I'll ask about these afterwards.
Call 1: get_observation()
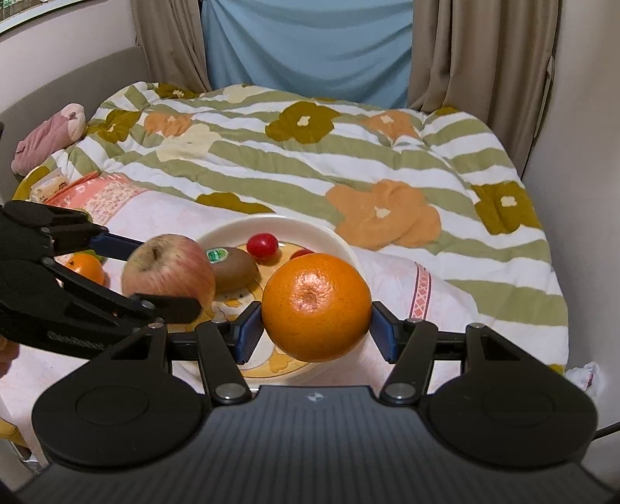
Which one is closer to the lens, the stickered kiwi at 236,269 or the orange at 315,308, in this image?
the orange
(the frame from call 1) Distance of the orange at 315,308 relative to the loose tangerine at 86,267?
29.8 centimetres
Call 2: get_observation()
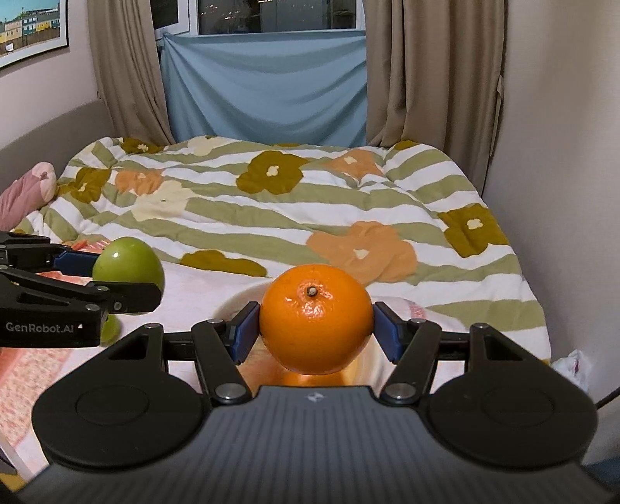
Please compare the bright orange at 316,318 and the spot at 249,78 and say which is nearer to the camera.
the bright orange at 316,318
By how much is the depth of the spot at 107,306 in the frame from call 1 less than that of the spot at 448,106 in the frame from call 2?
97.9 centimetres
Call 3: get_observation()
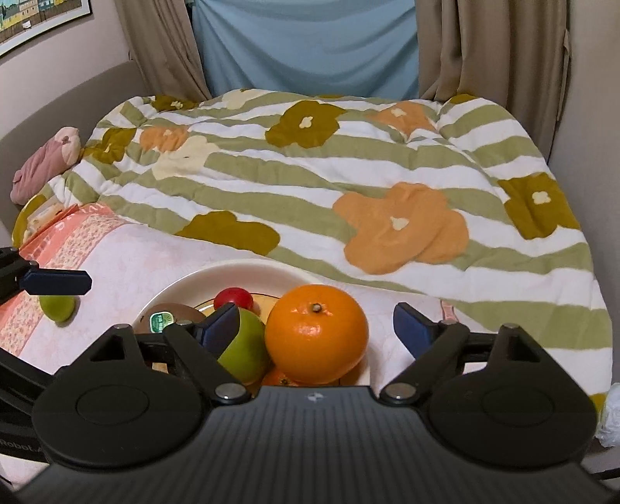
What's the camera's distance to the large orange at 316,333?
14.4 centimetres
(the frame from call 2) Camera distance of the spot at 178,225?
83.7 centimetres
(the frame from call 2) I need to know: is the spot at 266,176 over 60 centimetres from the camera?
yes
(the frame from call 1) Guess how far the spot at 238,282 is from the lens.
27.1 centimetres
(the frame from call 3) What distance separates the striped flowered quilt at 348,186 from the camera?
65.1 centimetres
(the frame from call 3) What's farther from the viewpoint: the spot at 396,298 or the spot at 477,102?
the spot at 477,102
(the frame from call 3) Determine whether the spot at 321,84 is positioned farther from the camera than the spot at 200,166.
yes
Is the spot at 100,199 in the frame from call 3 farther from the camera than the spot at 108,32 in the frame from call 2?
no
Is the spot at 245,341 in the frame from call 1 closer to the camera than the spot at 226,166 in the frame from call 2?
yes
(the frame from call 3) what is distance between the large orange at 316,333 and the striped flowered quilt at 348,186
54.1 centimetres
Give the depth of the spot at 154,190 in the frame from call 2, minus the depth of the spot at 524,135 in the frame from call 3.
32.7 centimetres
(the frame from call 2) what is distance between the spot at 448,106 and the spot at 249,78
100.2 centimetres
